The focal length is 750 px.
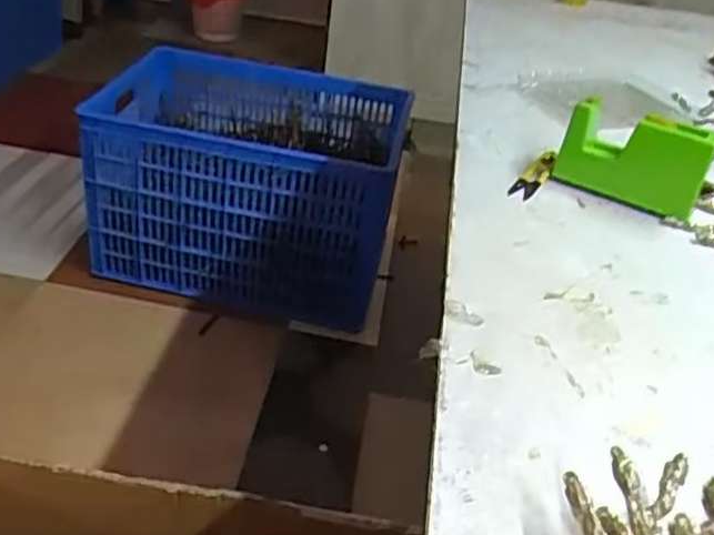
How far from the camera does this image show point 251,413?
1.392 metres

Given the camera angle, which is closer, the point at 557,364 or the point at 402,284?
the point at 557,364

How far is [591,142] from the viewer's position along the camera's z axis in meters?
0.737

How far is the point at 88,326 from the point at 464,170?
0.923 meters

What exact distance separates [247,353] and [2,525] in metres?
0.763

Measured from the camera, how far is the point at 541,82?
996mm

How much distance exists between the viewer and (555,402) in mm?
485

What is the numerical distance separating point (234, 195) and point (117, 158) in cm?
25.9

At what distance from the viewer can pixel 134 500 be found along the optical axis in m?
0.631

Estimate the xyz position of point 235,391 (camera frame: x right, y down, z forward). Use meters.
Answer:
(-0.228, 0.234, 1.407)

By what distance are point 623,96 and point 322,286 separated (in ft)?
2.351

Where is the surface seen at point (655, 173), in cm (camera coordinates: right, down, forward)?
(27.8, -8.8, 71.8)

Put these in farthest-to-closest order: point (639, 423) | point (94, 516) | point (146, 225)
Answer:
point (146, 225) > point (94, 516) > point (639, 423)

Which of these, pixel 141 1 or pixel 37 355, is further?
pixel 141 1

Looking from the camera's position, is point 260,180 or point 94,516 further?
point 260,180

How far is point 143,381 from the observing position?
1387 mm

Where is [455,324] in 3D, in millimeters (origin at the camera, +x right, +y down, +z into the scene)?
(70, 41, 541)

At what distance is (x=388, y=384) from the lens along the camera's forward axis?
143.9 centimetres

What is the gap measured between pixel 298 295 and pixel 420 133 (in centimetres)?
106.8

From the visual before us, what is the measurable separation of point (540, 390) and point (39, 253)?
132.1 cm

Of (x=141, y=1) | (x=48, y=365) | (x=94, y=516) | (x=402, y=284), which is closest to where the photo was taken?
(x=94, y=516)

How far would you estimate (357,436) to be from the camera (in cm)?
136.3

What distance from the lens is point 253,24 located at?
8.595 ft
